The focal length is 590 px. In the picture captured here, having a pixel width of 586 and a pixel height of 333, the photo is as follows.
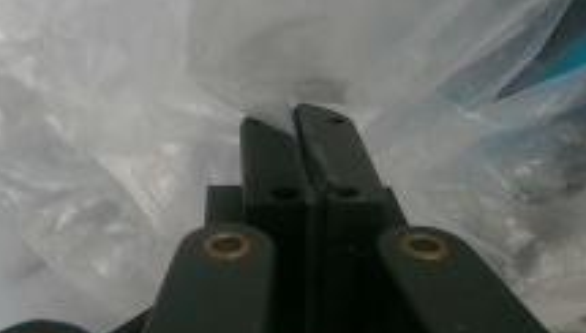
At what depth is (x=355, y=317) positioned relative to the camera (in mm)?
86

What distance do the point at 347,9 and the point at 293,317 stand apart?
87 mm

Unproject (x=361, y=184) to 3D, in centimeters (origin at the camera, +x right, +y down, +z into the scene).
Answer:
(1.0, 0.3, 8.8)

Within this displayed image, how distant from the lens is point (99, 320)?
0.12 m

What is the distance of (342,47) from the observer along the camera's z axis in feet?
0.48

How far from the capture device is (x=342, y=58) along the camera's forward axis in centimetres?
14.5

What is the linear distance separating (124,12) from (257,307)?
4.20 inches

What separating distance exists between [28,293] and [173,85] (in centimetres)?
5.6

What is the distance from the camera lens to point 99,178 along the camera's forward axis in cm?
11.8

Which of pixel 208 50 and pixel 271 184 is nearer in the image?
pixel 271 184

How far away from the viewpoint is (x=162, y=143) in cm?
12.8

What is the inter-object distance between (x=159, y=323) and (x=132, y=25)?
4.05 inches

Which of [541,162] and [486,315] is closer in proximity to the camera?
[486,315]

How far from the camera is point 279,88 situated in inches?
5.48

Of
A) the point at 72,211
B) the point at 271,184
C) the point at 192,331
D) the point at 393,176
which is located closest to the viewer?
the point at 192,331

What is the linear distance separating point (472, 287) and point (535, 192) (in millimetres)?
76

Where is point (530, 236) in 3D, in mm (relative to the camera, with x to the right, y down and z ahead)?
(50, 15, 130)

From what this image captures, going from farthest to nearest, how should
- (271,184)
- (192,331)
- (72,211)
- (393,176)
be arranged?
(393,176) > (72,211) > (271,184) > (192,331)

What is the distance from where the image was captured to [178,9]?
5.91 inches

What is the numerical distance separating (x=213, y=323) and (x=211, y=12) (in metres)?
0.10

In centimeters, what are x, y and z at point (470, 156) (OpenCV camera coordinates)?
(4.1, -0.2, 14.0)

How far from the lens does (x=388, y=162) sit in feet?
0.46
